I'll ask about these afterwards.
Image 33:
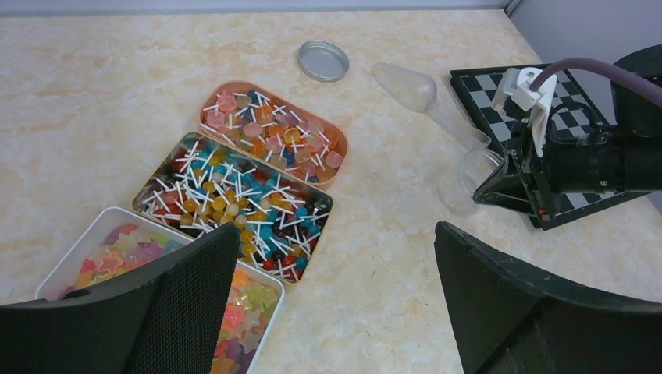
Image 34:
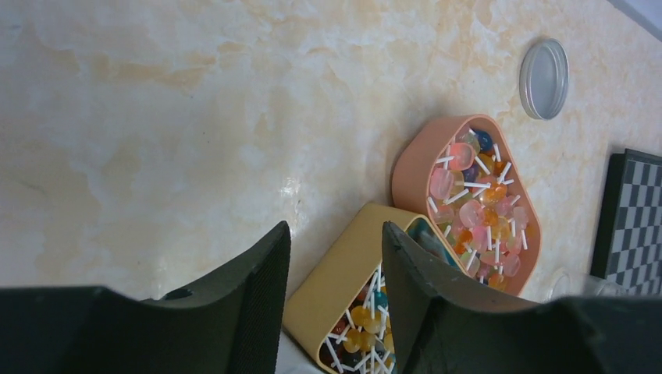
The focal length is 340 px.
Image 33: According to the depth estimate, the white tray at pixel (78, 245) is 313 mm from the camera.
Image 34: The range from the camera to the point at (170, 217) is 187 mm.
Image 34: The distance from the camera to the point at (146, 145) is 176 mm.
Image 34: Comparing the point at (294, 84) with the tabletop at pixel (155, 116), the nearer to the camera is the tabletop at pixel (155, 116).
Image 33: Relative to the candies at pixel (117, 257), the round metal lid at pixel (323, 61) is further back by 231 mm.
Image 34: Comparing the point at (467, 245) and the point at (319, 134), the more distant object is the point at (467, 245).
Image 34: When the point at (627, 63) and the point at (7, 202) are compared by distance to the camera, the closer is the point at (7, 202).
